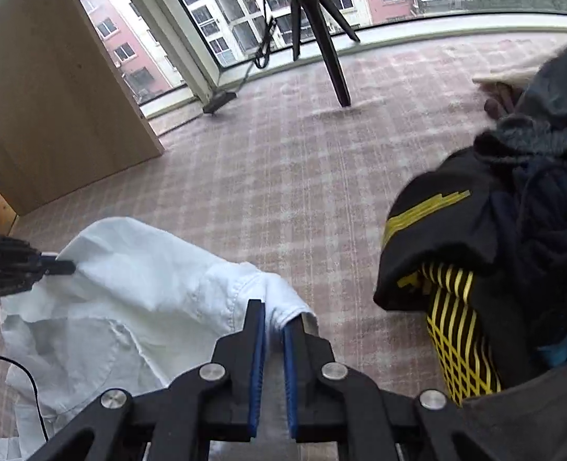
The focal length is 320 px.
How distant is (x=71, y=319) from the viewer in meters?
0.265

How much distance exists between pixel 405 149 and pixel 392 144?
0.063 feet

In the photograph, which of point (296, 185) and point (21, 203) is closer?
point (296, 185)

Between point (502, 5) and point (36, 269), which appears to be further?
point (502, 5)

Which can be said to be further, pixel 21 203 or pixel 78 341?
pixel 21 203

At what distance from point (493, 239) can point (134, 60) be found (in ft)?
2.140

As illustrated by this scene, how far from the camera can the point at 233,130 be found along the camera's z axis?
0.476 metres

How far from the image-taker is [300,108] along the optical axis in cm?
44.8

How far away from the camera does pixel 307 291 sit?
0.300 m

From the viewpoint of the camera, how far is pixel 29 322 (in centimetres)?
29.7

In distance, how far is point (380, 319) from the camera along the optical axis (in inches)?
10.30

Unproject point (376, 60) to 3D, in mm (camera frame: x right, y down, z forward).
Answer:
(153, -274, 455)

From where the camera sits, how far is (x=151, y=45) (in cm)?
50.0

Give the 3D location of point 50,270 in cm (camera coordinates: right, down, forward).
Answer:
(-26.1, 4.7, 29.0)

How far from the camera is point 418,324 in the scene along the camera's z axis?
0.248 meters

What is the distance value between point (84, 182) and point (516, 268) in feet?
2.305

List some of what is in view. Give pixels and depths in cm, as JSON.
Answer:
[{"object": "black tripod", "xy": [320, 28], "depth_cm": 35.4}, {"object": "wooden panel", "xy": [48, 86], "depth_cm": 40.9}]

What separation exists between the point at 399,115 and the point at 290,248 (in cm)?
22.3
